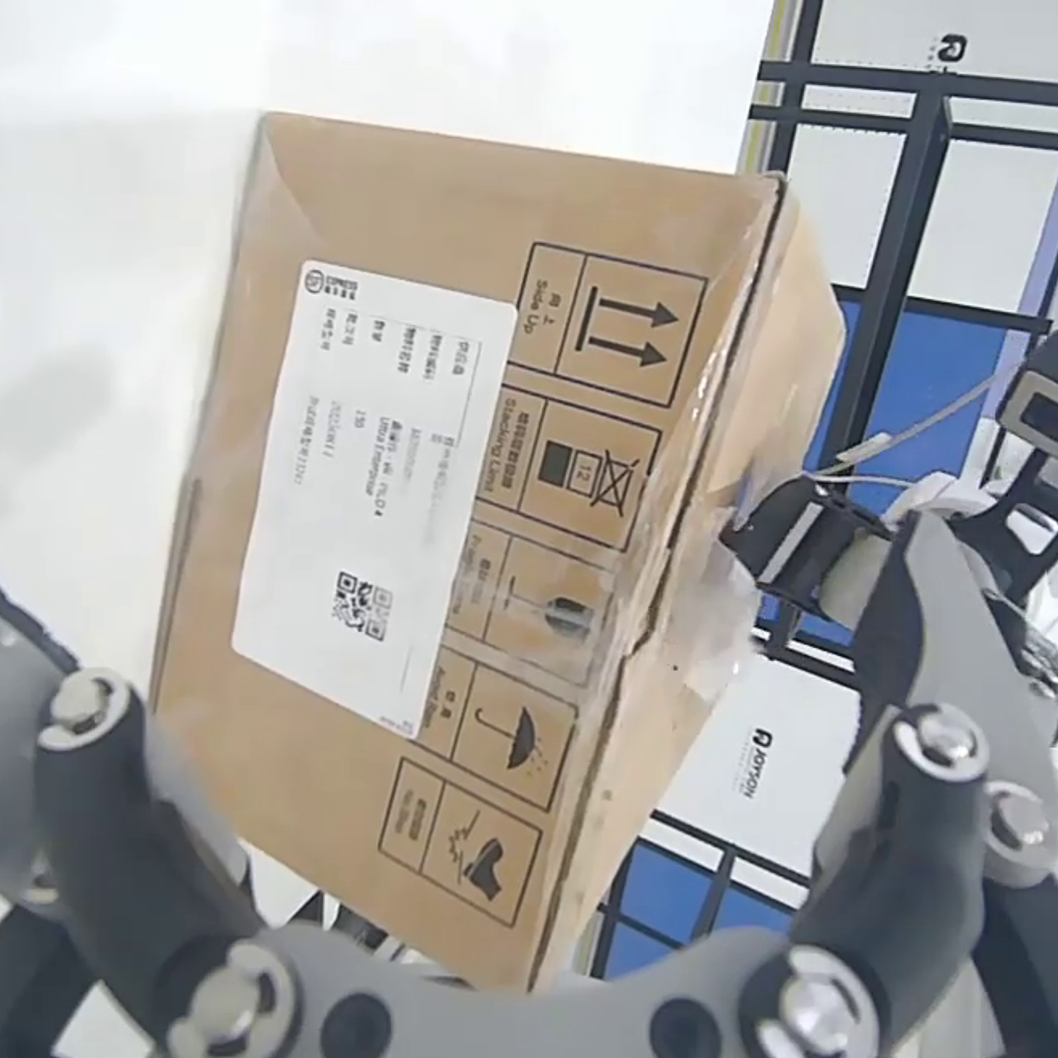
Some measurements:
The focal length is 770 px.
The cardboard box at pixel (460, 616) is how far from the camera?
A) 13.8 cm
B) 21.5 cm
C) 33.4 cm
B
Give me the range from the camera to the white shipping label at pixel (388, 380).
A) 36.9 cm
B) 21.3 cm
B
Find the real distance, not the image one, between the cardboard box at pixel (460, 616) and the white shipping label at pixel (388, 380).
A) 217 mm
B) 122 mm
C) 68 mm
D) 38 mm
C
